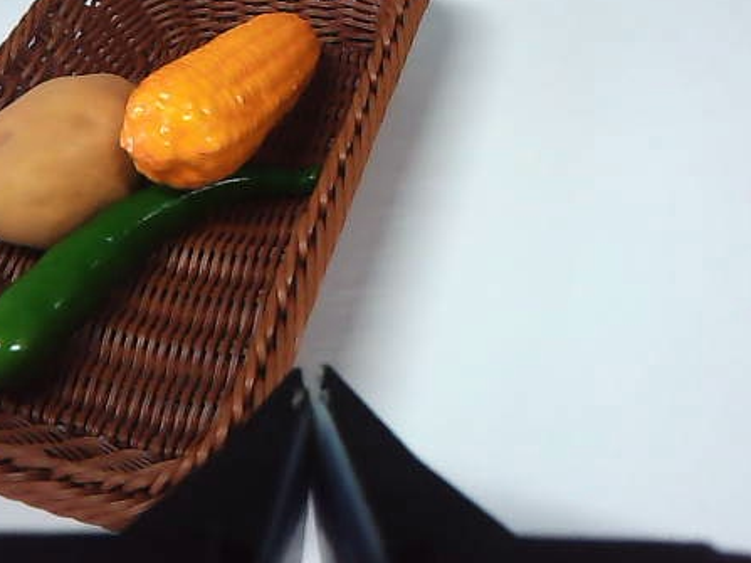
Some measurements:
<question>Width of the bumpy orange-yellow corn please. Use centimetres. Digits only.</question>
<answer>4.7</answer>
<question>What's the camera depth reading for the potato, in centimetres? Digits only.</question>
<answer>29.8</answer>
